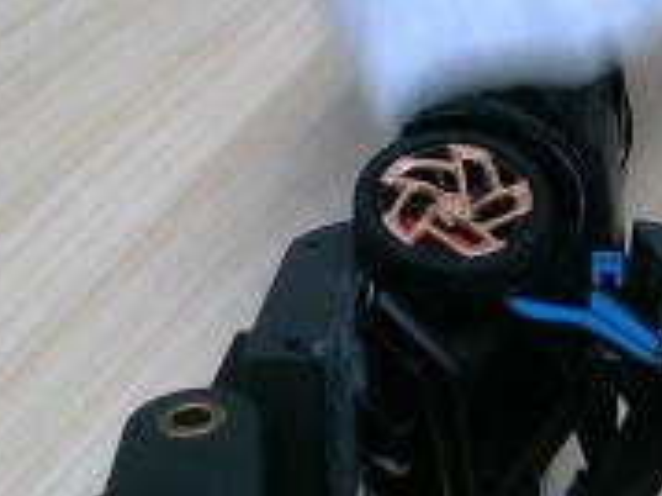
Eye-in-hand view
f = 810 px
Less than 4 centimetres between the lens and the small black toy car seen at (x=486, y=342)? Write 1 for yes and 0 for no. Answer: 0
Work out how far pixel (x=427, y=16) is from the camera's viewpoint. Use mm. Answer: 99 millimetres
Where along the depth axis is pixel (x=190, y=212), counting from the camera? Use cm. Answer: 17.9 centimetres
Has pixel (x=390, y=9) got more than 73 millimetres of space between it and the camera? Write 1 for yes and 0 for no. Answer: 1
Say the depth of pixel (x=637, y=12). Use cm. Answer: 10.1 centimetres
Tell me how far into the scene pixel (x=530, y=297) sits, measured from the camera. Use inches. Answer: 3.0 inches
